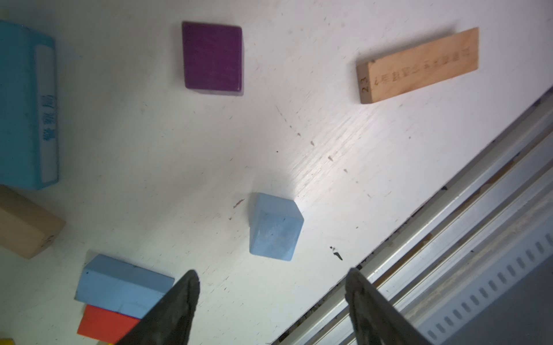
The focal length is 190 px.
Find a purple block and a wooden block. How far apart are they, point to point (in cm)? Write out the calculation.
Purple block: at (212, 42), depth ~ 9.7 cm
Wooden block: at (442, 59), depth ~ 12.4 cm
Offset in the image plane ~ 13.9 cm
Depth offset = 12.4 - 9.7 = 2.7 cm
Distance = sqrt(offset in the image plane**2 + depth offset**2) = sqrt(13.9**2 + 2.7**2) = 14.2 cm
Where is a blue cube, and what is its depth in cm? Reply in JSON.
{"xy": [277, 222], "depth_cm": 12.4}
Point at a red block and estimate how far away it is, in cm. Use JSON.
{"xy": [104, 325], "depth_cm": 14.9}
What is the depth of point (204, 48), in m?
0.10
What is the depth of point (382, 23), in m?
0.13
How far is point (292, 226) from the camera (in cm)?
12.6
